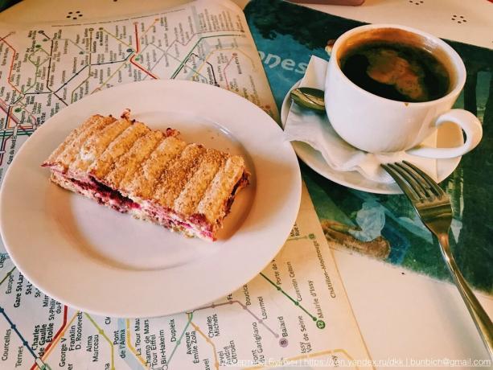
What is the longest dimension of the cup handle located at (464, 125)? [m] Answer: It's about 0.046 m long.
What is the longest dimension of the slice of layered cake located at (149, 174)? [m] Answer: It's about 0.129 m long.
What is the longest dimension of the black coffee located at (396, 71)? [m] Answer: It's about 0.079 m long.
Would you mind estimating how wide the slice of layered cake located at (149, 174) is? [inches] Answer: 2.5 in or so.
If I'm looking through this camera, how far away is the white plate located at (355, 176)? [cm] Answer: Close to 43.1 cm.
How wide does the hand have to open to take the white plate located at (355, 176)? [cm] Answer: The white plate located at (355, 176): about 11.9 cm.
